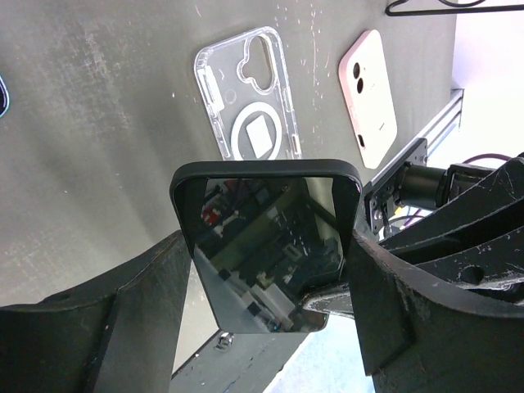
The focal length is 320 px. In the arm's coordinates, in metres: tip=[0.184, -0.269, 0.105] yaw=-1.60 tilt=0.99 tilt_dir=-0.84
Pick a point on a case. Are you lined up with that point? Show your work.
Case: pixel (254, 123)
Where the gripper would land if lowered vertically: (268, 238)
Offset right in the image: about 0.078 m (measured parallel to the ground, though from here the point appears left of the landing spot)
Offset up in the image: about 0.049 m
Image right, in the arm's axes = (cos(yaw), sin(yaw)) = (cos(-1.60), sin(-1.60)) = (-0.029, -1.000)
Image up, in the arm's axes = (-sin(yaw), cos(yaw)) = (1.000, -0.029)
Move = offset right * image right + offset up * image up = 0.078 * (-0.029, -1.000) + 0.049 * (1.000, -0.029) = (0.047, -0.079) m
Goal = tip + move = (0.184, -0.269) + (0.047, -0.079) = (0.231, -0.348) m
Length of the move = sqrt(0.047^2 + (-0.079)^2) = 0.092 m
Lined up (within 0.02 m)? 0.092 >= 0.02, so no
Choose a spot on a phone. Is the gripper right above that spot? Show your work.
Phone: pixel (363, 73)
Where the gripper would land if lowered vertically: (268, 238)
Offset right in the image: about 0.224 m
Offset up in the image: about 0.097 m
Image right, in the arm's axes = (cos(yaw), sin(yaw)) = (cos(-1.60), sin(-1.60)) = (-0.029, -1.000)
Image up, in the arm's axes = (-sin(yaw), cos(yaw)) = (1.000, -0.029)
Move = offset right * image right + offset up * image up = 0.224 * (-0.029, -1.000) + 0.097 * (1.000, -0.029) = (0.091, -0.227) m
Goal = tip + move = (0.184, -0.269) + (0.091, -0.227) = (0.275, -0.496) m
Length of the move = sqrt(0.091^2 + (-0.227)^2) = 0.245 m
Lined up (within 0.02 m)? 0.245 >= 0.02, so no
